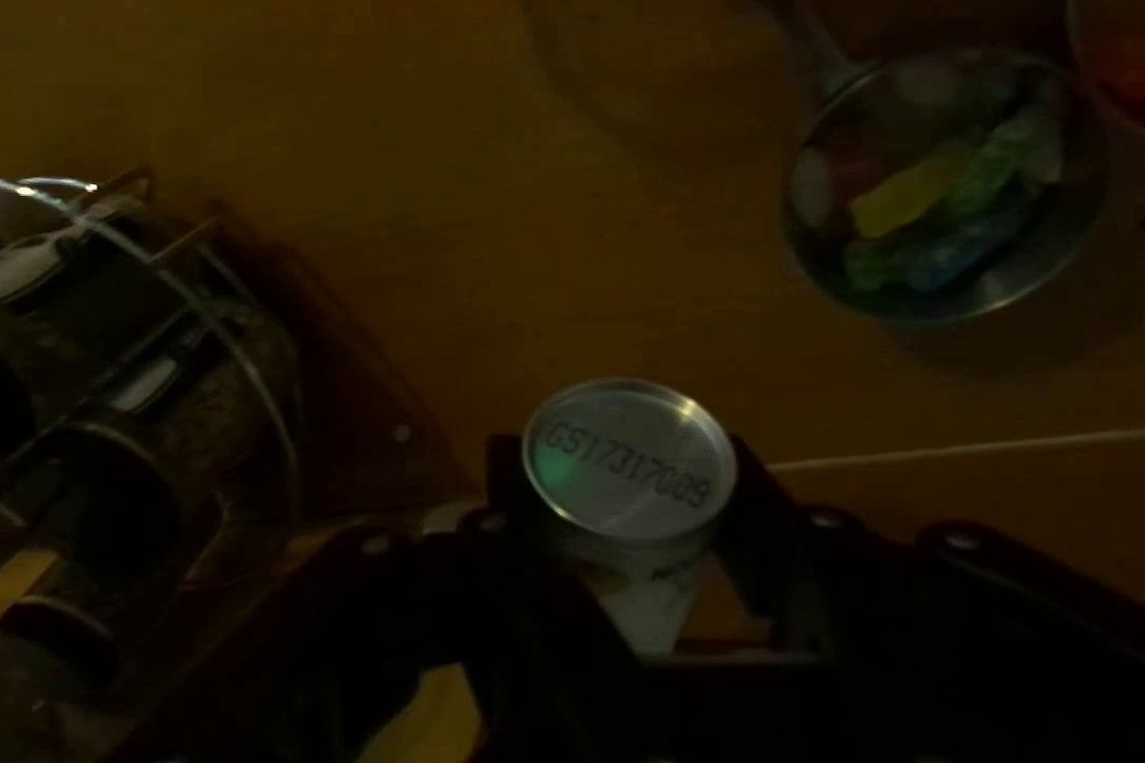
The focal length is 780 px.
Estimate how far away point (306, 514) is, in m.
0.33
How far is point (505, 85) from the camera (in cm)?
20.8
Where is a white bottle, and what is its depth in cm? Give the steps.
Location: (648, 609)
Opposite edges: (524, 475), (710, 541)
Size in the image = √((710 - 524)² + (541 - 475)²) = 197 px
Actual size ≈ 3.5 cm
Distance from the camera = focal length · actual size / size in the image = 780 · 3.5 / 197 = 13.9 cm
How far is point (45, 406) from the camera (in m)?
0.19
